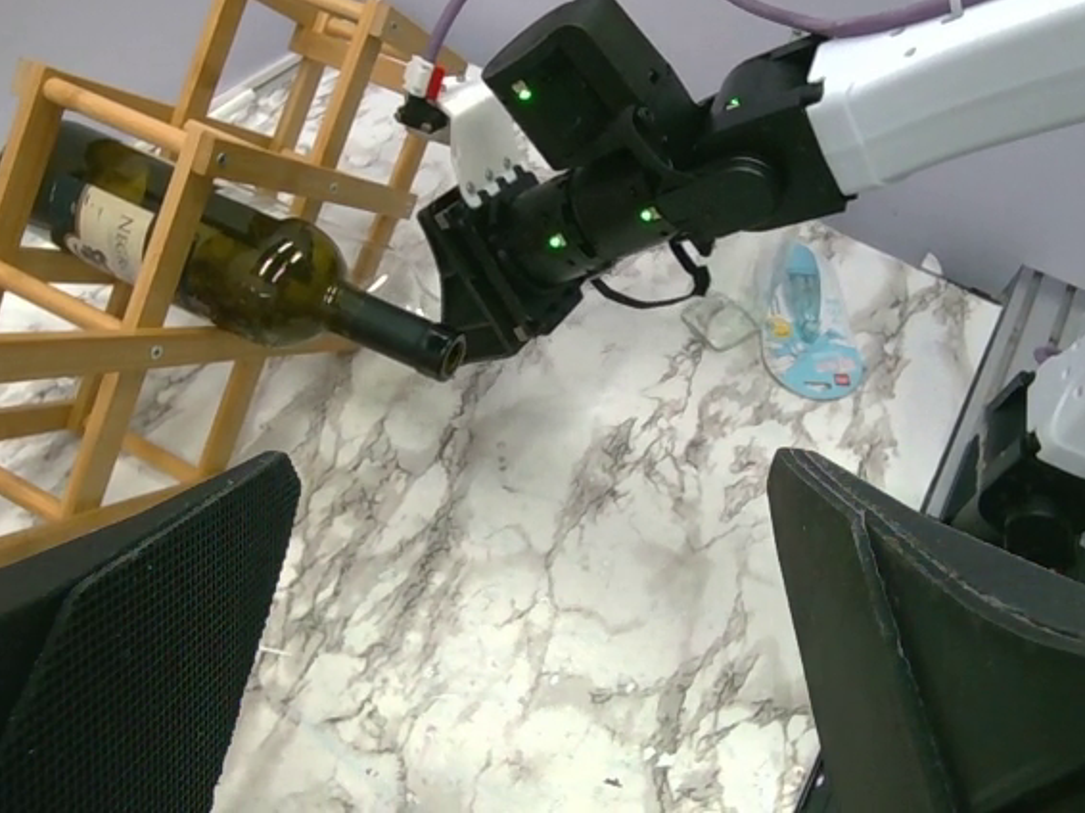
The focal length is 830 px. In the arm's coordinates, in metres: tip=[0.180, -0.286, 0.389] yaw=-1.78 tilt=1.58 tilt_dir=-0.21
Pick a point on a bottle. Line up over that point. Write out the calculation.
Bottle: at (267, 286)
Going straight down, the gripper lands: below the image
Offset right in the image: about -0.135 m
Offset up in the image: about 0.236 m
Image right, in the arm's axes = (cos(yaw), sin(yaw)) = (cos(-1.78), sin(-1.78)) = (-0.208, -0.978)
Image up, in the arm's axes = (-sin(yaw), cos(yaw)) = (0.978, -0.208)
Move = offset right * image right + offset up * image up = -0.135 * (-0.208, -0.978) + 0.236 * (0.978, -0.208) = (0.259, 0.083) m
Goal = tip + move = (0.180, -0.286) + (0.259, 0.083) = (0.439, -0.203) m
Distance to move = sqrt(0.259^2 + 0.083^2) = 0.272 m
Already lined up (within 0.02 m)? 0.272 >= 0.02, so no
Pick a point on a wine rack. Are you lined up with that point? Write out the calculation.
Wine rack: at (357, 37)
Going straight down, the gripper lands: below the image
Offset right in the image: about -0.107 m
Offset up in the image: about 0.388 m
Image right, in the arm's axes = (cos(yaw), sin(yaw)) = (cos(-1.78), sin(-1.78)) = (-0.208, -0.978)
Image up, in the arm's axes = (-sin(yaw), cos(yaw)) = (0.978, -0.208)
Move = offset right * image right + offset up * image up = -0.107 * (-0.208, -0.978) + 0.388 * (0.978, -0.208) = (0.402, 0.024) m
Goal = tip + move = (0.180, -0.286) + (0.402, 0.024) = (0.582, -0.262) m
Distance to move = sqrt(0.402^2 + 0.024^2) = 0.403 m
Lined up (within 0.02 m)? 0.403 >= 0.02, so no
